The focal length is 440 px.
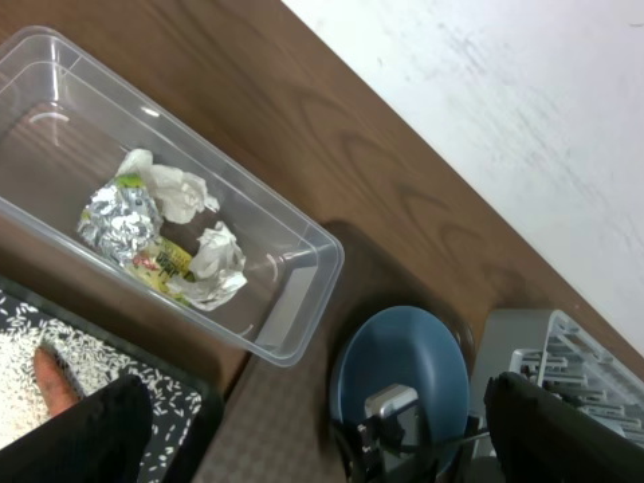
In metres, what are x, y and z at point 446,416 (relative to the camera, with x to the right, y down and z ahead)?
(0.159, 0.224, 0.558)

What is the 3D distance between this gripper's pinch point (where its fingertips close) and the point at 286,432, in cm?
40.9

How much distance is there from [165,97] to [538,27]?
0.41 m

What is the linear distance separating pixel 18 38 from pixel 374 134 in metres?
0.42

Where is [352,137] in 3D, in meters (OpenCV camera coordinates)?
(0.041, -0.141, 0.593)

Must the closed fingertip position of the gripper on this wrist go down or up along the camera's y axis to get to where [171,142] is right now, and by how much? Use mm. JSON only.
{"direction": "up", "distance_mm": 122}

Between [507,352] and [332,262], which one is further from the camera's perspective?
[507,352]

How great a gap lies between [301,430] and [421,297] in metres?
0.24

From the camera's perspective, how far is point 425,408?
569 millimetres

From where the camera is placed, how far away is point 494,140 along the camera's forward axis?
612 millimetres

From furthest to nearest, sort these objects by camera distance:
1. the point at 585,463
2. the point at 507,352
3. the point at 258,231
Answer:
the point at 507,352 → the point at 258,231 → the point at 585,463

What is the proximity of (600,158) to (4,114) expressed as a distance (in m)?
0.66

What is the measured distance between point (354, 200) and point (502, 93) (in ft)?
0.75

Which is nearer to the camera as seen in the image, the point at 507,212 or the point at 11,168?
the point at 11,168

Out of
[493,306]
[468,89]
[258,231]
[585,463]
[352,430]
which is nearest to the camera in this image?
[585,463]

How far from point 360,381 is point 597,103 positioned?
0.43 meters

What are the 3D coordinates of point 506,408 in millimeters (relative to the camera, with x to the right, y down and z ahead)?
(35, 31, 82)

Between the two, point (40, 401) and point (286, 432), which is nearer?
point (40, 401)

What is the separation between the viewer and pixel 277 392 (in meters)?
0.47

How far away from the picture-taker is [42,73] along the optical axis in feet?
1.15

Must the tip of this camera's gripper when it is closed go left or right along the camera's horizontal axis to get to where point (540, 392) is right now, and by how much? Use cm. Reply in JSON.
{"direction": "right", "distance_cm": 4.3}

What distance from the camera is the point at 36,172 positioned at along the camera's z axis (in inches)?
15.09

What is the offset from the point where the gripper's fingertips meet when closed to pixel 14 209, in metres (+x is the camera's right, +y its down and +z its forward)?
(-0.214, -0.056, 0.206)

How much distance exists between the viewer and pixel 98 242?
380mm

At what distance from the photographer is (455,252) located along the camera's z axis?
25.96 inches

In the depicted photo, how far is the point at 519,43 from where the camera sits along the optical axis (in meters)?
0.49

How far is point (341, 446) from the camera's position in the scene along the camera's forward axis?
446 mm
